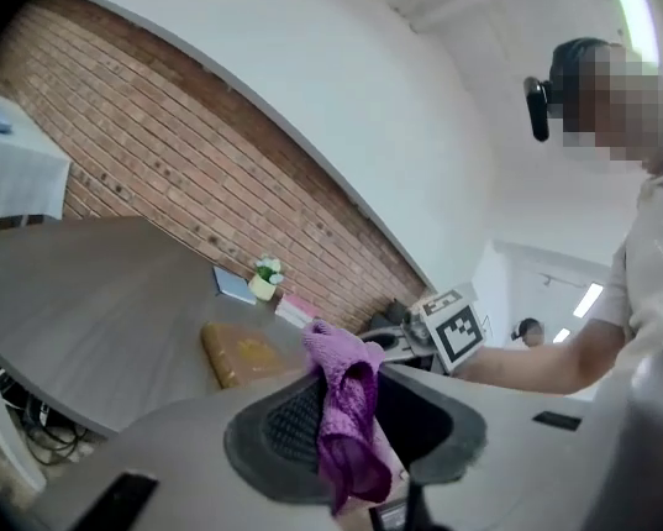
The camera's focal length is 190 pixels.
Relative to the spot at (273,136), how far back does the spot at (490,124) sit (centimetres)? Format: JSON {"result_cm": 44.4}
Next, the distance between the spot at (273,136) and the spot at (183,261). [centimetres] Format: JSON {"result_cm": 65.9}
Do you think the spot at (183,261) or the spot at (279,183) is closer to the camera? Format: JSON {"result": "spot at (183,261)"}
Which is the more distant of the spot at (247,201) and the spot at (314,304)? Format: JSON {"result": "spot at (314,304)"}
Using depth, how far is the spot at (490,124) from the spot at (336,246) (centimetres)? Format: JSON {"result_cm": 200.8}
does the camera sit more than 60 centimetres from the spot at (336,246)
Format: JSON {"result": true}
how far apart the spot at (314,304) and the spot at (279,183)
[centimetres] Format: JSON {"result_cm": 67.9}
